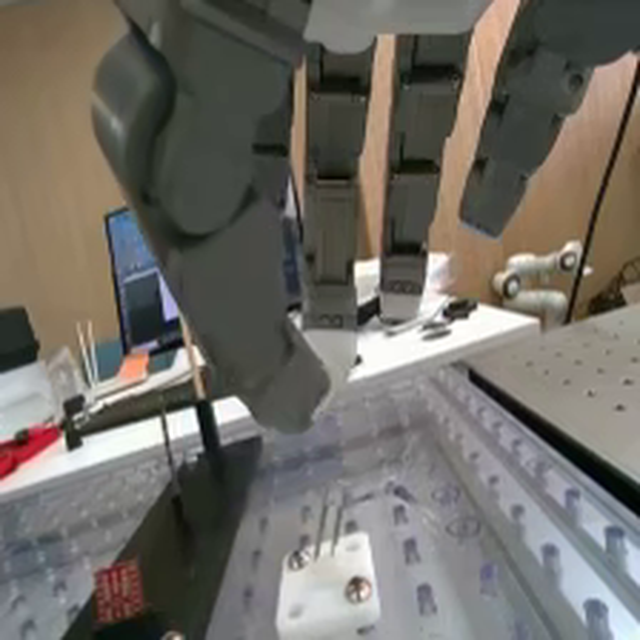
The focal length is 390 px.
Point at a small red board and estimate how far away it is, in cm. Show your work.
Position in the image: (118, 587)
Edges: (95, 595), (140, 590)
Size in the image = sqrt((140 - 95)**2 + (595 - 590)**2) = 45 px
Real size ~ 2.0 cm
Distance from the camera = focal length * real size / size in the image = 390 * 2.0 / 45 = 17.3 cm
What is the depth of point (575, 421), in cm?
22.6
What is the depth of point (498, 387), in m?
0.30
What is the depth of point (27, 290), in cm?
279.6
